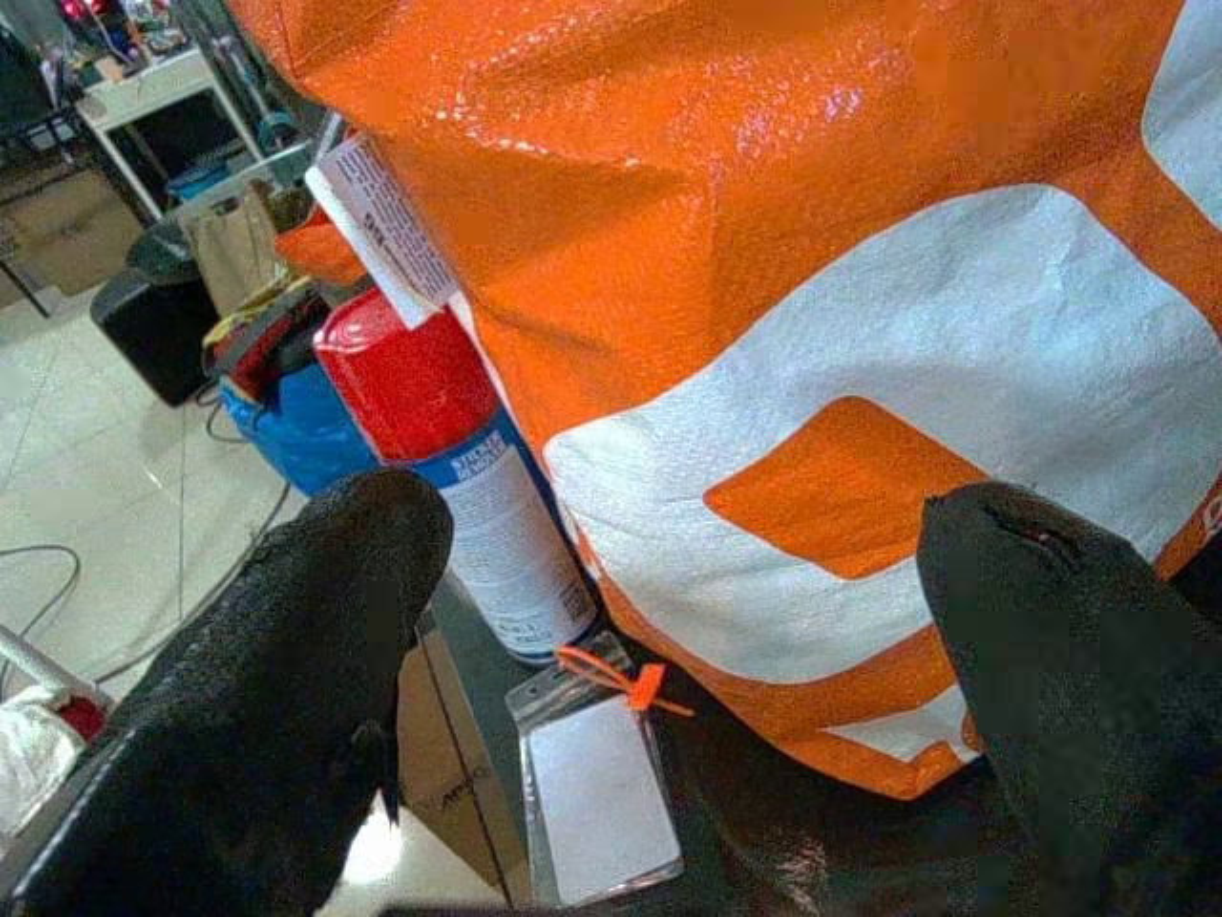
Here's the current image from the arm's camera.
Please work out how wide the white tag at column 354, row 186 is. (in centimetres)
1.6 cm
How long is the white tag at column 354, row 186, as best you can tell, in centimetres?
4.1 cm
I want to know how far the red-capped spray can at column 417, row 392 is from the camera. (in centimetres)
25.5 cm
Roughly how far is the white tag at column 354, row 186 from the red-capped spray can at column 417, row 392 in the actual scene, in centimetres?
9.2 cm
